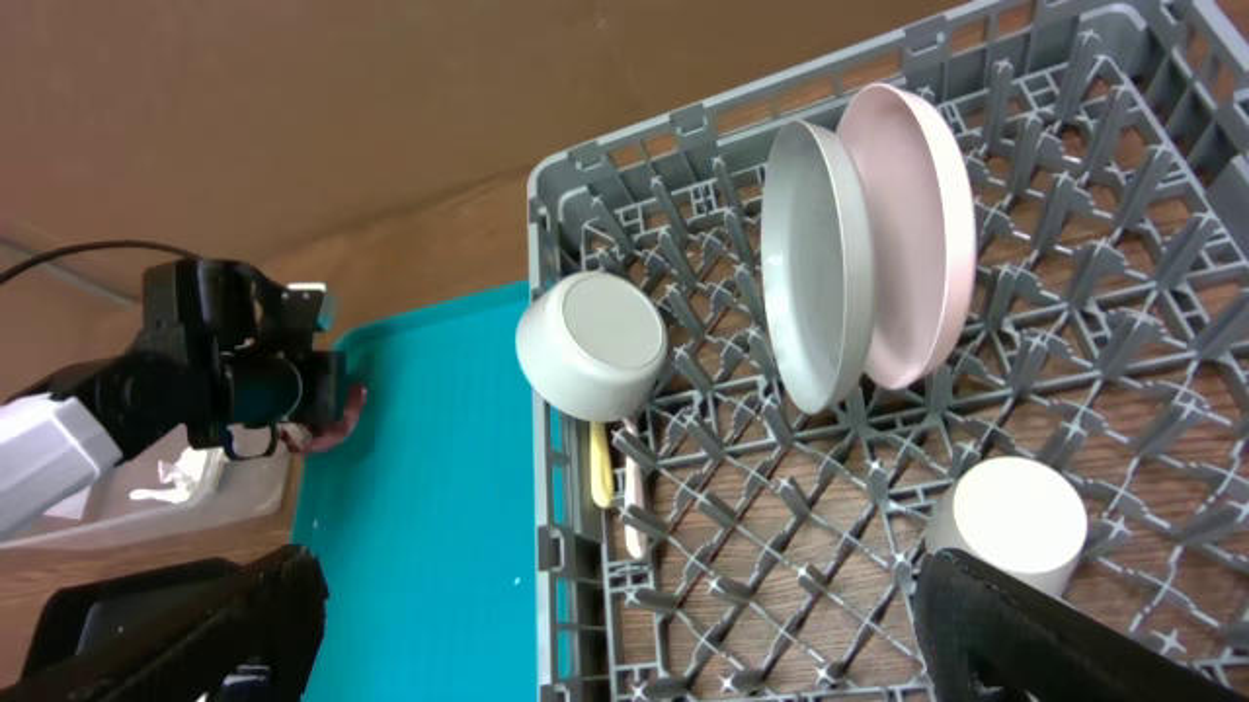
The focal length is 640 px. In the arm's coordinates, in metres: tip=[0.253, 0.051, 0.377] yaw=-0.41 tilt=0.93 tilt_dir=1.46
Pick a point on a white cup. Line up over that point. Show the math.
White cup: at (1007, 515)
Where the gripper would land: (827, 632)
Offset right in the picture ≈ 0.101 m
Offset up in the picture ≈ 0.051 m
Picture right, in the arm's axes = (cos(yaw), sin(yaw)) = (cos(-0.41), sin(-0.41)) = (0.917, -0.399)
Picture up, in the arm's axes = (-sin(yaw), cos(yaw)) = (0.399, 0.917)
Move = offset right * picture right + offset up * picture up = 0.101 * (0.917, -0.399) + 0.051 * (0.399, 0.917) = (0.113, 0.006) m
New position = tip + move = (0.253, 0.051) + (0.113, 0.006) = (0.366, 0.057) m
Distance to move = sqrt(0.113^2 + 0.006^2) = 0.113 m
Lined up before moving (within 0.02 m)? 0.113 >= 0.02, so no
